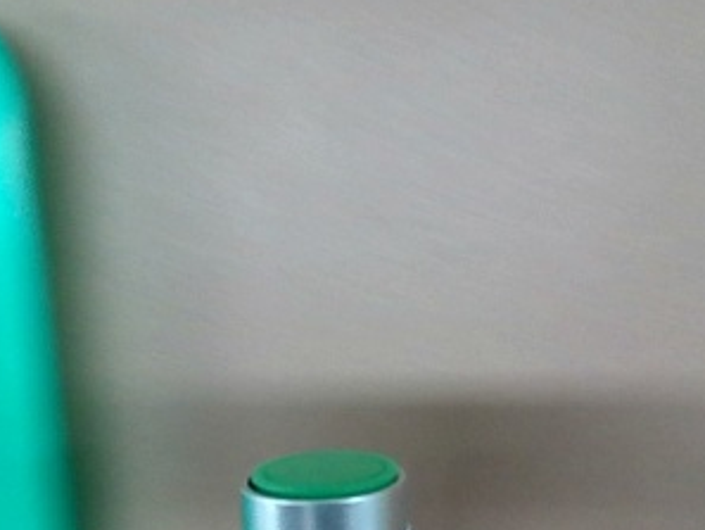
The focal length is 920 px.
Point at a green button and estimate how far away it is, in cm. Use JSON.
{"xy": [324, 474], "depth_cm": 15.5}
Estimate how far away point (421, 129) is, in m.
0.23
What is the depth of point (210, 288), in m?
0.24
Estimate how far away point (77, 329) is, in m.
0.24
